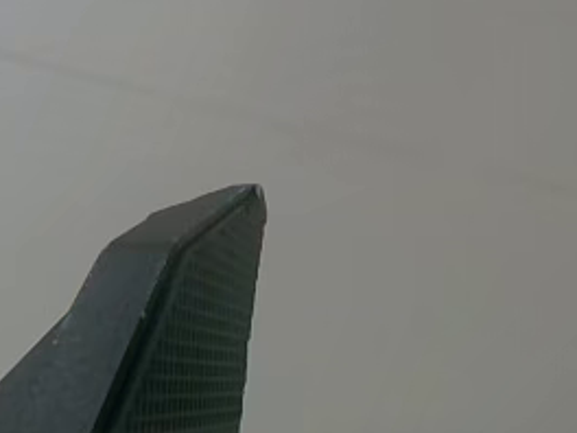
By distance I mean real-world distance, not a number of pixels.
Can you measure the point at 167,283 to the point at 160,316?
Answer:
0.3 cm
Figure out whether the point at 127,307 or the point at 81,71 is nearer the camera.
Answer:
the point at 127,307
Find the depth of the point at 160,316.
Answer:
7.2 cm
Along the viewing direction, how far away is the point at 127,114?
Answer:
27.1 cm
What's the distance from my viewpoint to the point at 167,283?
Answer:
7.5 cm
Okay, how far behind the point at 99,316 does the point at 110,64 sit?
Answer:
21.7 cm
